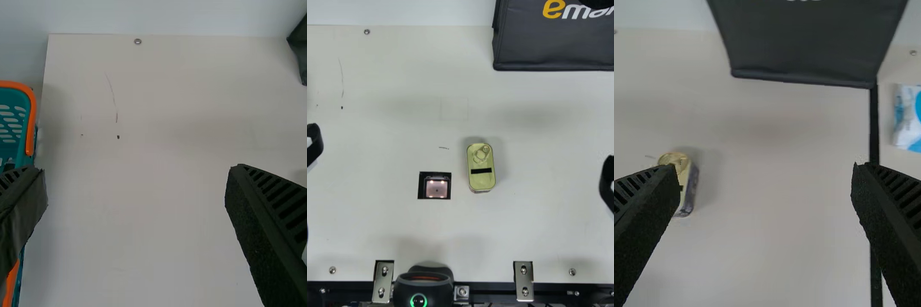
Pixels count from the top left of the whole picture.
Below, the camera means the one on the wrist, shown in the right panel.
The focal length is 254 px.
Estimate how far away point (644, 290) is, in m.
0.384
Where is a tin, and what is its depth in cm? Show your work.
Position in the image: (688, 186)
Endpoints: (673, 152), (691, 211)
Apparent size = sqrt((691 - 673)**2 + (211 - 152)**2) = 62 px
Real size ~ 10.4 cm
Distance from the camera = focal length * real size / apparent size = 254 * 10.4 / 62 = 42.6 cm
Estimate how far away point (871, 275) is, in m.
0.383
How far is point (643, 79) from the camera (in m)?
0.543
